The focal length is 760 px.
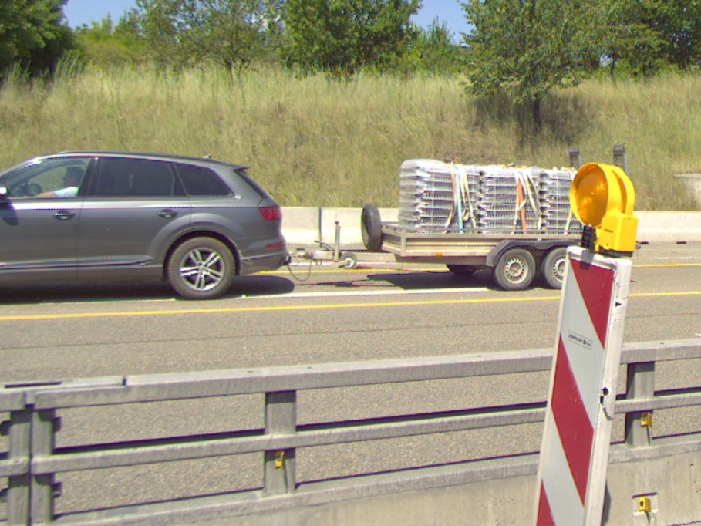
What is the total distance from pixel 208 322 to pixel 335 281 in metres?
2.90

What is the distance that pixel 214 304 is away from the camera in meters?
8.95

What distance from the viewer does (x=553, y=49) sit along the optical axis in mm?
23204

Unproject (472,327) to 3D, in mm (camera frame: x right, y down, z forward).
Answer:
(1231, 627, 7649)

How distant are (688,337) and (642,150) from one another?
61.1 ft

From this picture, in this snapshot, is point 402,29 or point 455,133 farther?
point 402,29

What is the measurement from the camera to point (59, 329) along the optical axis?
25.3 feet

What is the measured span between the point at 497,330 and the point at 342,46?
2031 cm

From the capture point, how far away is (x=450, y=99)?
24670mm

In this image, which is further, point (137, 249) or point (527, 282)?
point (527, 282)

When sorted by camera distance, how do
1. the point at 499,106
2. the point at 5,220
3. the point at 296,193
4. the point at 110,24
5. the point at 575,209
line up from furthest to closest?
the point at 110,24 → the point at 499,106 → the point at 575,209 → the point at 296,193 → the point at 5,220

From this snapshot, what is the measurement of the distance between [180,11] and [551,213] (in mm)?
20442

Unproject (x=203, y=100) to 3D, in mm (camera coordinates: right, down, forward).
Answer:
(-4005, -4394, 22247)

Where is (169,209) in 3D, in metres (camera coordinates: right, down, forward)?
(-2.09, -0.63, 9.58)

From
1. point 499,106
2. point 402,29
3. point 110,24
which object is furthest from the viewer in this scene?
point 110,24

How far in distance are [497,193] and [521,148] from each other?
42.6 feet

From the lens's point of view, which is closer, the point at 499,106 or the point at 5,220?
the point at 5,220

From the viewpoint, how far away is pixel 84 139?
20.1 m

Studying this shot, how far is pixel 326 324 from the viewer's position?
782 cm

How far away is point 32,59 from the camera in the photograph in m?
38.9

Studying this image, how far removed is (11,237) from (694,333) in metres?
7.41

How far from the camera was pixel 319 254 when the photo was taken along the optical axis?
10.0 metres

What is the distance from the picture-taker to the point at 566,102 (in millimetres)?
25789
